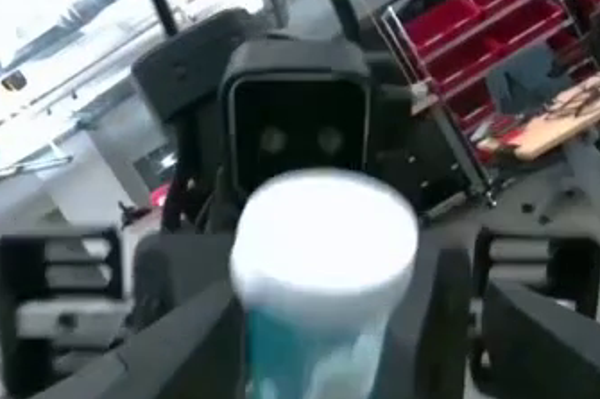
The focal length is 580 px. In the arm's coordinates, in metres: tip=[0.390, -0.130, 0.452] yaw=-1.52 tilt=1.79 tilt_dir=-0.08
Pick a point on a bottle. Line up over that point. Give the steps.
Bottle: at (325, 251)
Going straight down, the gripper lands at: (394, 356)
Error right in the picture: about 0.001 m
Error up in the picture: about -0.026 m, after correcting for the viewing angle (in raw pixels, the point is above the landing spot)
Picture right, in the arm's axes = (cos(yaw), sin(yaw)) = (cos(-1.52), sin(-1.52)) = (0.051, -0.999)
Picture up, in the arm's axes = (-sin(yaw), cos(yaw)) = (0.999, 0.051)
Move = error right * picture right + error up * picture up = 0.001 * (0.051, -0.999) + (-0.026) * (0.999, 0.051) = (-0.026, -0.002) m
New position = tip + move = (0.390, -0.130) + (-0.026, -0.002) = (0.364, -0.132) m
Length of the move = sqrt((-0.026)^2 + (-0.002)^2) = 0.026 m
Already lined up (within 0.02 m)? 0.026 >= 0.02, so no
